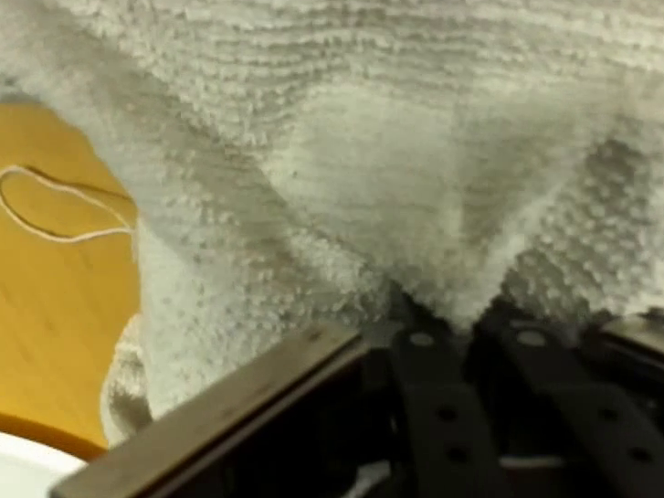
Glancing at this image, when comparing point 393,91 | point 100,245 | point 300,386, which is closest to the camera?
point 300,386

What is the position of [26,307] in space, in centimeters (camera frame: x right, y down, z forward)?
(-9.8, 1.9, 21.4)

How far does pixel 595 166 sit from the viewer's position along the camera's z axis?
0.12 metres

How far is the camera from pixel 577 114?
12.6cm

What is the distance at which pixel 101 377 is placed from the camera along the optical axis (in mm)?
233

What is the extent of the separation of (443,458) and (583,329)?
5.6 centimetres

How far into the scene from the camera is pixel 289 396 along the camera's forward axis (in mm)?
105

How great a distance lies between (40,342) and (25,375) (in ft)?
0.07

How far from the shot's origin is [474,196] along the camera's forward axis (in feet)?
0.44

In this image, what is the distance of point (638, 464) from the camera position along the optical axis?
3.25 inches

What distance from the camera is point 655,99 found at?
12.2cm

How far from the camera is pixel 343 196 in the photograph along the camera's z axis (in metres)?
0.14

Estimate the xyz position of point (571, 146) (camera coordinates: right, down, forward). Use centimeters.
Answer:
(4.4, -1.9, 12.5)

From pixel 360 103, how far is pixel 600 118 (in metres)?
0.05

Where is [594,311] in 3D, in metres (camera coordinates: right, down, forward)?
(0.050, 0.012, 0.128)

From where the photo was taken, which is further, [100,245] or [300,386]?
[100,245]

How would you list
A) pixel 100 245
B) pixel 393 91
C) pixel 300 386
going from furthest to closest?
1. pixel 100 245
2. pixel 393 91
3. pixel 300 386

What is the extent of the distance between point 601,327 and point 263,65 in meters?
0.08

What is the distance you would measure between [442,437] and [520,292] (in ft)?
0.18

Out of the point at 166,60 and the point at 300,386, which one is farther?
the point at 166,60

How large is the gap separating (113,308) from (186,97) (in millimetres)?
92

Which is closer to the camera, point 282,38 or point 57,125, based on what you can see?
point 282,38

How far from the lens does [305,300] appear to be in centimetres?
14.3
